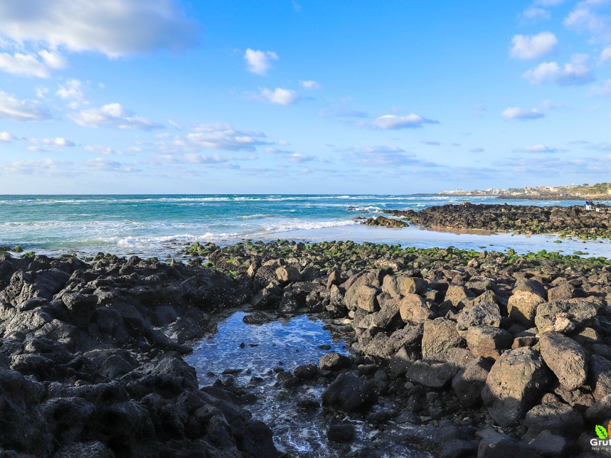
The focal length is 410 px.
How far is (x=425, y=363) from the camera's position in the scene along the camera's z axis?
7.79 meters

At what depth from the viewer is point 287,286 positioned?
1425 centimetres

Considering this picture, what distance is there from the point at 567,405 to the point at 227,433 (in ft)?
16.0

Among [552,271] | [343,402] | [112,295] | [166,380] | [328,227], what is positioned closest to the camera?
[166,380]

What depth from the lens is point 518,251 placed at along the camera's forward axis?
24.4 metres

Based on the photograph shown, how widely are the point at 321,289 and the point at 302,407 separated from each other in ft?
22.9

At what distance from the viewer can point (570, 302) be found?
7.95m

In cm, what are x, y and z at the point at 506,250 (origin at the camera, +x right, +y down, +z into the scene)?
(1173, 128, 2413)

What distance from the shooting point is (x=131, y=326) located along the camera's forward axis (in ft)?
31.6

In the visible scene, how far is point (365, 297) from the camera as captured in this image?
11723 mm

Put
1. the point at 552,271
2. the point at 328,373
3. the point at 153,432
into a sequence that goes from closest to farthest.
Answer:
1. the point at 153,432
2. the point at 328,373
3. the point at 552,271

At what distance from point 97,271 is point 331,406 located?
32.2ft

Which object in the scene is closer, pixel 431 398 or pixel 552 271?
pixel 431 398

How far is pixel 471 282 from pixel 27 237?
31.8m

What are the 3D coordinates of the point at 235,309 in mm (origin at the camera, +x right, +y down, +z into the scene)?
(-2265, 2599, 13121)

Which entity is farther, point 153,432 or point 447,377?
point 447,377

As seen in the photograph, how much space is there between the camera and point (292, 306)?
12993 millimetres

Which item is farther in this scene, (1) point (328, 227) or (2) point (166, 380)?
(1) point (328, 227)

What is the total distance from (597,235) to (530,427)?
32.1m

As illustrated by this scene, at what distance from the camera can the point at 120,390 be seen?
4456 mm

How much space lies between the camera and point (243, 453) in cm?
495

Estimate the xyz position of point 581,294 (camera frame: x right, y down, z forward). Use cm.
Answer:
(723, 171, 1086)

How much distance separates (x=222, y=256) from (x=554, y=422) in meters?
17.6
